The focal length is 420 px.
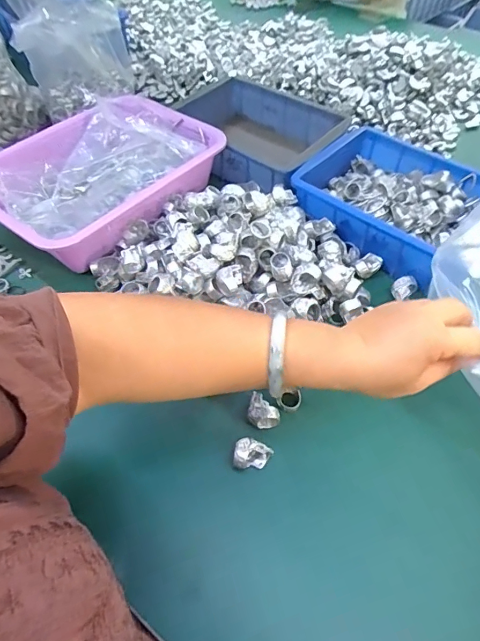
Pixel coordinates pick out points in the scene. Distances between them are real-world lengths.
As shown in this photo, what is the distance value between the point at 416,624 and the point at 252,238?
1.233ft

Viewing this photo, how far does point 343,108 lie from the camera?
2.350ft

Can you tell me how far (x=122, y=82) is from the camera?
2.240ft

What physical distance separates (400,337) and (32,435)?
0.247 meters

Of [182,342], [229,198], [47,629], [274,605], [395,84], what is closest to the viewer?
[47,629]

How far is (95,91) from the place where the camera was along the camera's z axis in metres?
0.670

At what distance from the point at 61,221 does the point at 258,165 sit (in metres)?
0.278

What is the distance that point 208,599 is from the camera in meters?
0.338

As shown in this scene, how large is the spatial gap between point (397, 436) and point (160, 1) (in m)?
1.209

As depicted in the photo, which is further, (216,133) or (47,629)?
(216,133)

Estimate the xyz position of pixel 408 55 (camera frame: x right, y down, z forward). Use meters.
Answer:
(0.291, -0.457, 0.716)

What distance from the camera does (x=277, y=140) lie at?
693mm

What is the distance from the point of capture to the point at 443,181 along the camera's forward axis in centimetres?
53.7

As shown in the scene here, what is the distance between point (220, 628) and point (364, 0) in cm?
137.2

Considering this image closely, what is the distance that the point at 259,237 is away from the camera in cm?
46.9

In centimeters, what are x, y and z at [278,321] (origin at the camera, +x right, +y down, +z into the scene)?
(2.9, 0.0, 32.1)

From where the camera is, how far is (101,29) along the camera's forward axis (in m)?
0.634

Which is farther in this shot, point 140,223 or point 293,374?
point 140,223

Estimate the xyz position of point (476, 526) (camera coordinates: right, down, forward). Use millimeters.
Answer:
(197, 171, 356)

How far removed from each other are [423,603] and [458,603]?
2.5cm

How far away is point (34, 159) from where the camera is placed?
58.4 centimetres

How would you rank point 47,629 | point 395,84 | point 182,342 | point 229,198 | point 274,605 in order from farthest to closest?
1. point 395,84
2. point 229,198
3. point 274,605
4. point 182,342
5. point 47,629

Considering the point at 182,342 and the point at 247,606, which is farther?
the point at 247,606
